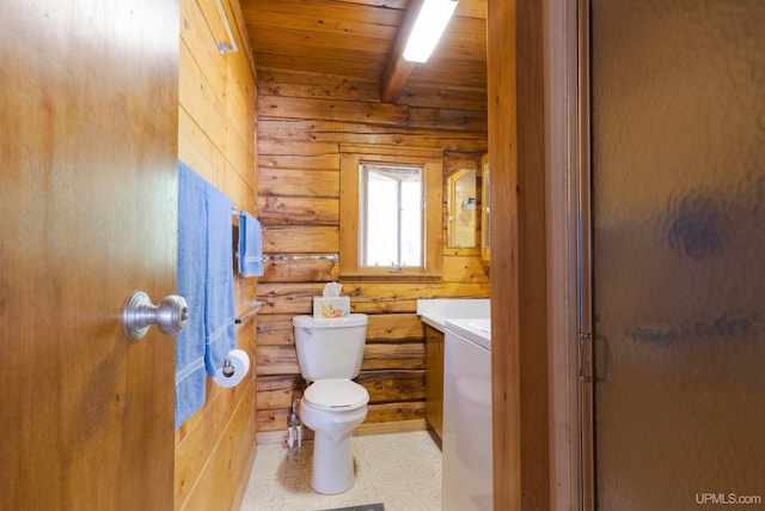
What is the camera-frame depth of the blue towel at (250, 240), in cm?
166.9
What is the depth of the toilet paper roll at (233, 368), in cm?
118.1
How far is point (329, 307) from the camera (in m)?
2.188
